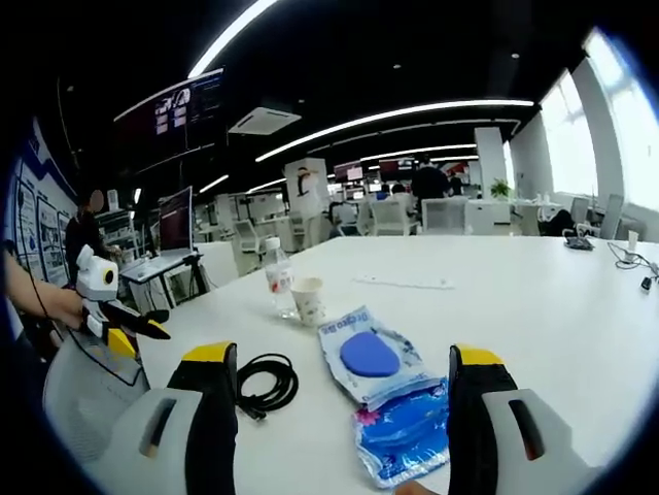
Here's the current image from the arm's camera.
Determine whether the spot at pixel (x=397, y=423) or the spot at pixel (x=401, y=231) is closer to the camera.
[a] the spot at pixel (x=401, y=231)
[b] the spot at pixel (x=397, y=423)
[b] the spot at pixel (x=397, y=423)
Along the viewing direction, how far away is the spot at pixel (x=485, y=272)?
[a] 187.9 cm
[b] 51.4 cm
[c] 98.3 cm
[b] 51.4 cm
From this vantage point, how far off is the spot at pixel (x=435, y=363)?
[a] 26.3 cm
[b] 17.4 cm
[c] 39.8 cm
[a] 26.3 cm
